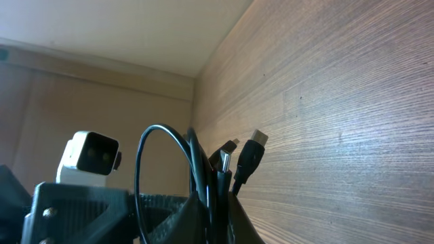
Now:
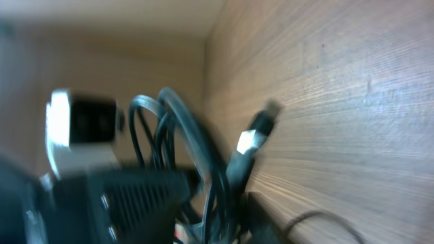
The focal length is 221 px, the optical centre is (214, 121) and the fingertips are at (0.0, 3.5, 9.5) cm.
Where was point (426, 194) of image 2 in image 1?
[393, 241]
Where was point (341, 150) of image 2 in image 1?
[317, 195]
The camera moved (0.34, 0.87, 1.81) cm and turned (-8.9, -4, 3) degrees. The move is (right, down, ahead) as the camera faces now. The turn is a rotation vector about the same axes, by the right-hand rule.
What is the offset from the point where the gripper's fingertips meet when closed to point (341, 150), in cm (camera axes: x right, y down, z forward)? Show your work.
Same point in image 1: (317, 195)
Lens distortion: small
Corrected for the turn = (317, 195) rotated by (8.9, 4, -3) degrees = (335, 155)
Disparity in x = 335 - 341 = -6 px, too small to triangulate
Depth by eye ≈ 26.4 cm
Right of the camera = (x - centre x) * depth / focal length = (341 - 214) * 26.4 / 221 = 15.2 cm
Down from the camera = (y - centre y) * depth / focal length = (150 - 121) * 26.4 / 221 = 3.5 cm
Offset = (right, down, depth) - fingertips = (15.2, 3.5, 26.4) - (0.0, 3.5, 9.5) = (15.2, 0.0, 16.9) cm
Between the fingers? no
